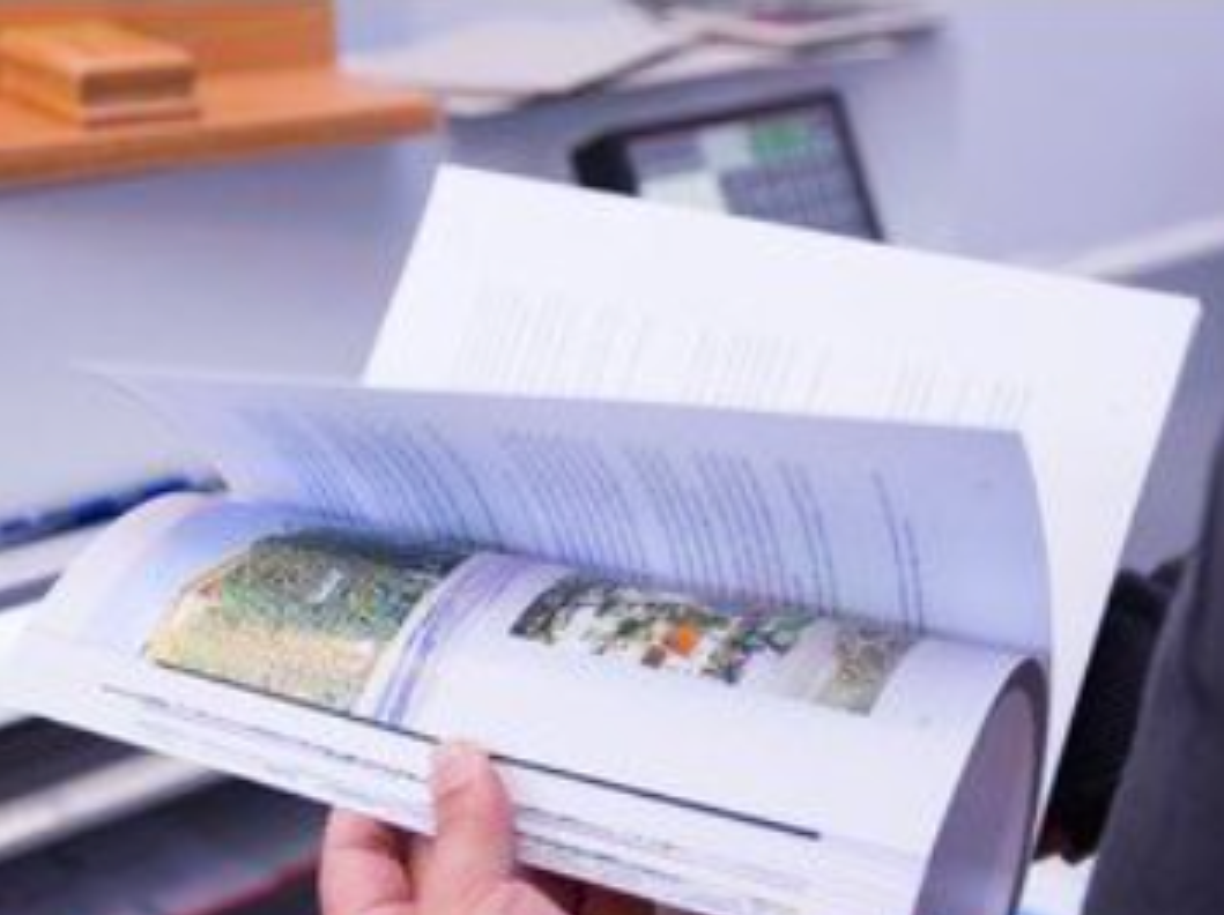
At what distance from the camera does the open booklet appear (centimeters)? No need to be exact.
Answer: 114
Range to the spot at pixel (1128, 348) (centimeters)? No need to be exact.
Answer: 115
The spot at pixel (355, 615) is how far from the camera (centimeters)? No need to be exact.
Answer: 114
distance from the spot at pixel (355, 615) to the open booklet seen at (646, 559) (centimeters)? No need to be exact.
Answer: 11
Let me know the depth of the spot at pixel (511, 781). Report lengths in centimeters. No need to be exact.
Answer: 109
